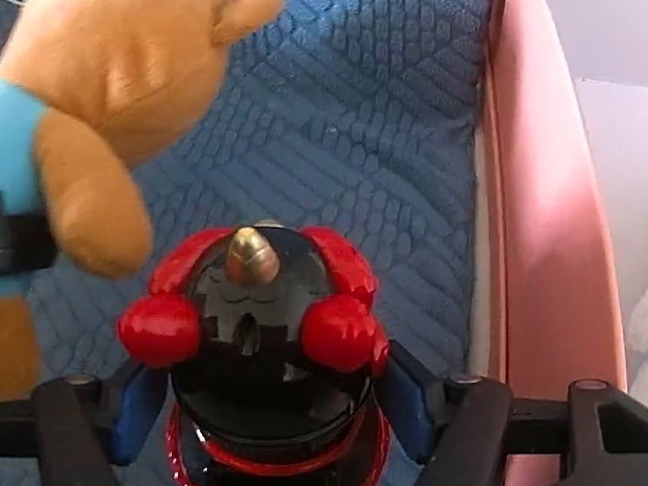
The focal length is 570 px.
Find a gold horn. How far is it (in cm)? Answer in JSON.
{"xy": [251, 263], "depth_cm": 11.1}
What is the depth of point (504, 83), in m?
0.259
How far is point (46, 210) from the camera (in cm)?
16.5
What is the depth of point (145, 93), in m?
0.182
